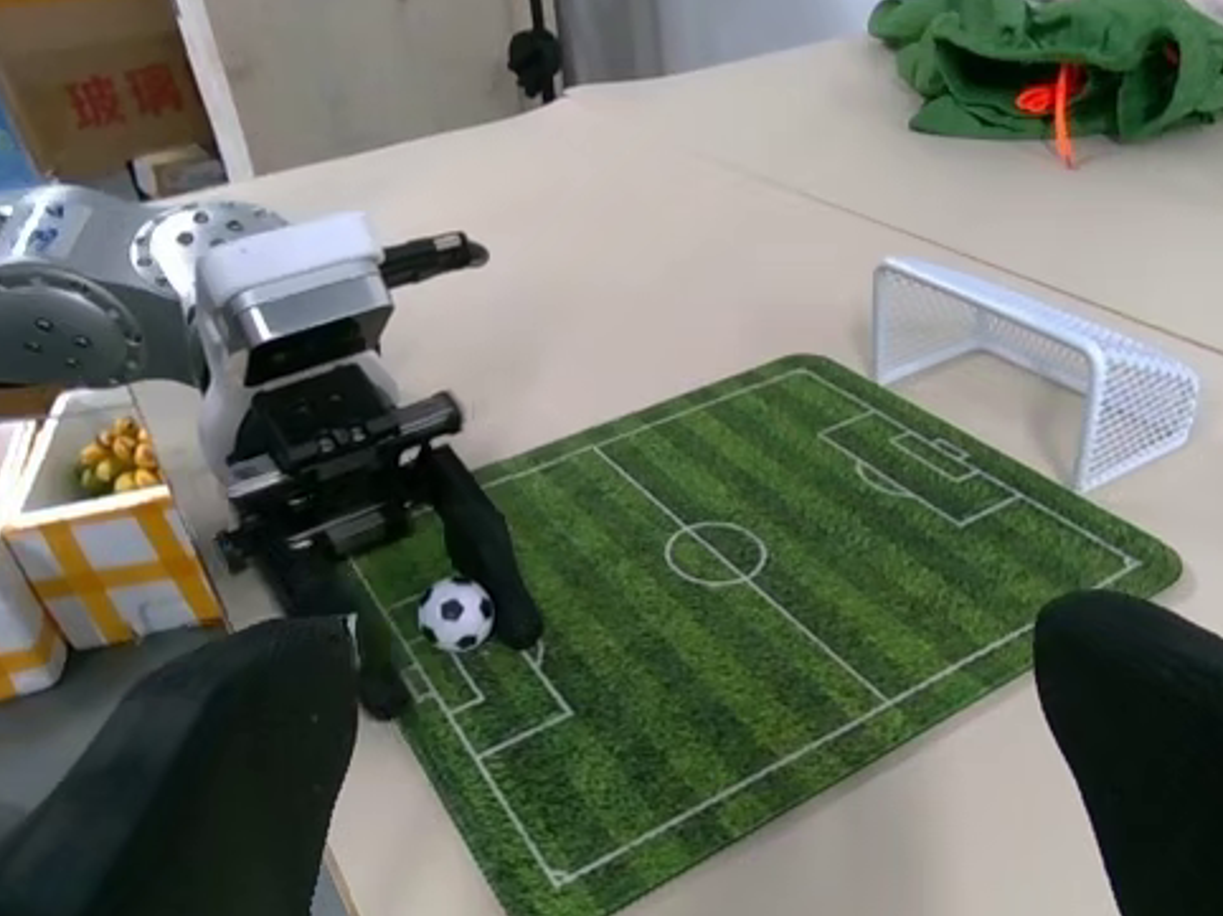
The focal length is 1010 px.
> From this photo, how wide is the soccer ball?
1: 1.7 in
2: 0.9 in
2: 0.9 in
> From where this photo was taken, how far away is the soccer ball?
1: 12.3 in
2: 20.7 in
1: 12.3 in
